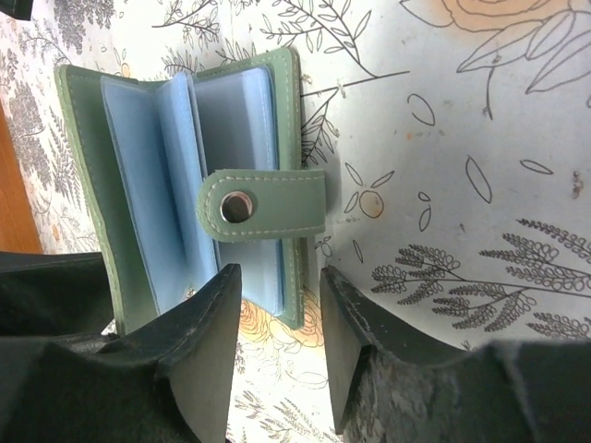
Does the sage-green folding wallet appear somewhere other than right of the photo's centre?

yes

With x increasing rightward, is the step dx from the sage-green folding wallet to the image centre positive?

yes

